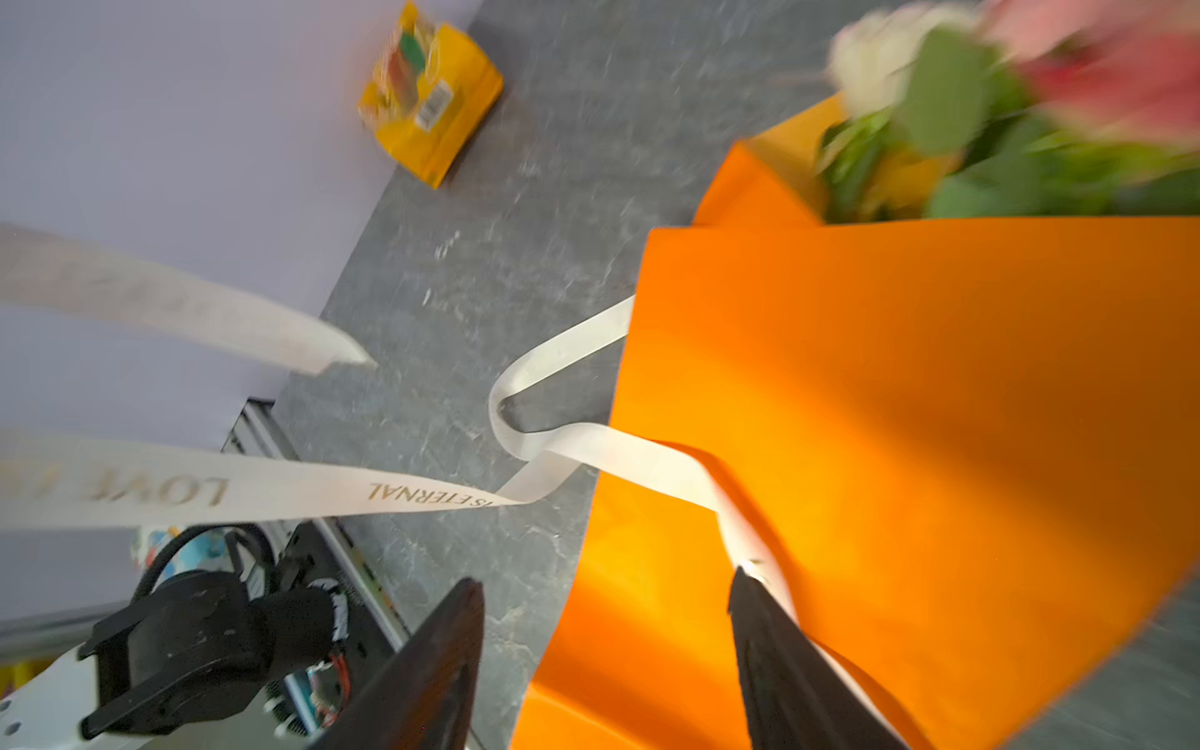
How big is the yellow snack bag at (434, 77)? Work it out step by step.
True span ≈ 13.1 cm
Opposite edges: (386, 150), (464, 33)
Span in pixels = √((464 - 386)² + (150 - 33)²) = 141 px
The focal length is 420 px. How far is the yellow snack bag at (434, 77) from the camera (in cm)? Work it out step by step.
Distance = focal length × true span / span in pixels = 420 × 13.1 / 141 = 39.0 cm
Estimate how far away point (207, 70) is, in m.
0.409
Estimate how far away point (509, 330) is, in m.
0.382
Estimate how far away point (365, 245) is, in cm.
51.2
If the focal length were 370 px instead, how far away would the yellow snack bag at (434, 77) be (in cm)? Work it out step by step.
Distance = focal length × true span / span in pixels = 370 × 13.1 / 141 = 34.4 cm
